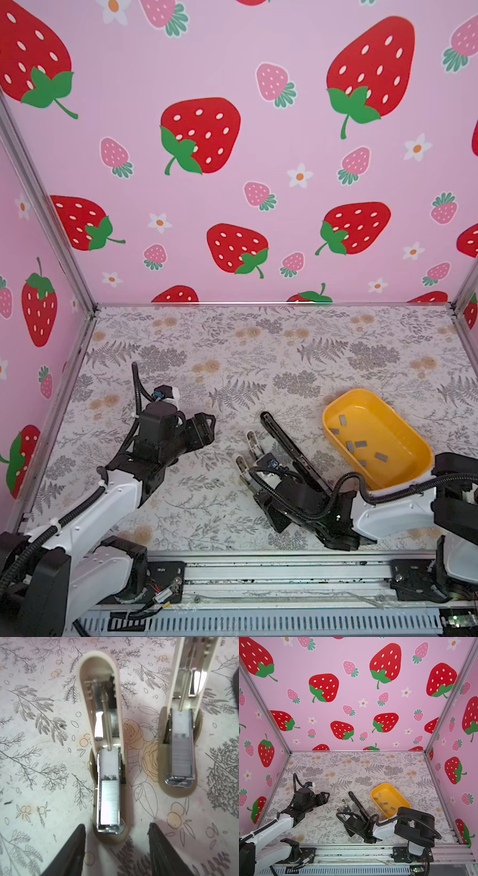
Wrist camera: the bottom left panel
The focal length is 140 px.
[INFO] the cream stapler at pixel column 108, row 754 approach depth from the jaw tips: 3 cm
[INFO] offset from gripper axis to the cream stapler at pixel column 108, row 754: left by 1 cm and up by 4 cm
